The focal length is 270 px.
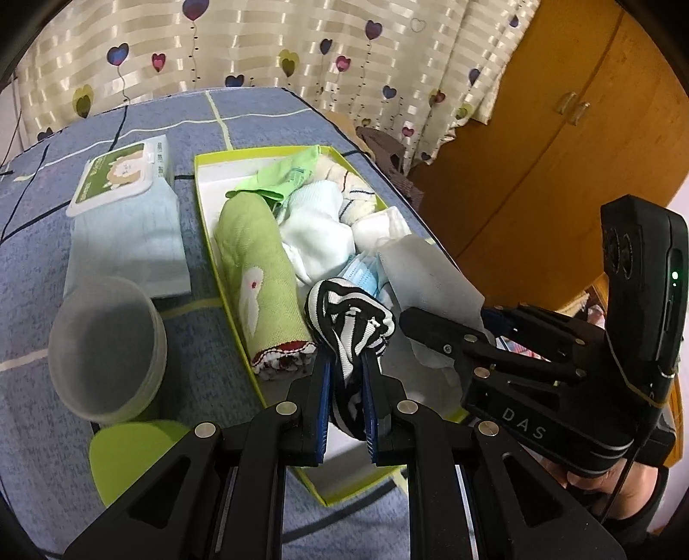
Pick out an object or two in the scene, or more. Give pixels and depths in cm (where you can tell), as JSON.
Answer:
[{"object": "rolled green towel", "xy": [259, 266], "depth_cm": 13.0}, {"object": "bright green cloth", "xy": [288, 176], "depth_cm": 18.1}, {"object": "blue face mask", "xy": [365, 275], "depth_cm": 16.0}, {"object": "desk", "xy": [128, 129]}, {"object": "black-and-white striped sock", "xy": [349, 322], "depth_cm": 11.8}, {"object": "shallow box", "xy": [203, 216]}]

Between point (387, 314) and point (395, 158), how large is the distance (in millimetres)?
864

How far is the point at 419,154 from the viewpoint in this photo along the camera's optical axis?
33.28 inches

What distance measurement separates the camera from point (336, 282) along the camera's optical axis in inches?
5.09

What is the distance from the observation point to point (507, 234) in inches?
30.73

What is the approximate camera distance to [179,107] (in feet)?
1.00

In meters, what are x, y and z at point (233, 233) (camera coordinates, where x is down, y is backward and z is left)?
(-0.032, -0.143, 0.063)

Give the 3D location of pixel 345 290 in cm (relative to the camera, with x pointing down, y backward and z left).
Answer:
(0.0, -12.8, -0.1)

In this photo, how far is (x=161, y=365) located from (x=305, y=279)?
10.1 cm

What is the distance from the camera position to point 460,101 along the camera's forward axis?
624 millimetres

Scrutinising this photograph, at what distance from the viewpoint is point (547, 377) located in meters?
0.09

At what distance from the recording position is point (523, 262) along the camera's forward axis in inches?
29.85

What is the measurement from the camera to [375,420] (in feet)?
0.24

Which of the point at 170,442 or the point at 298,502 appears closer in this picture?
the point at 170,442

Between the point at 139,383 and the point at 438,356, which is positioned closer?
the point at 139,383

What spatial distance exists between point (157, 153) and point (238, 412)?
19.0 centimetres

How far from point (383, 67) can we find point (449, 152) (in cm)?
40.7

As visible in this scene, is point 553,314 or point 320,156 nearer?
point 553,314
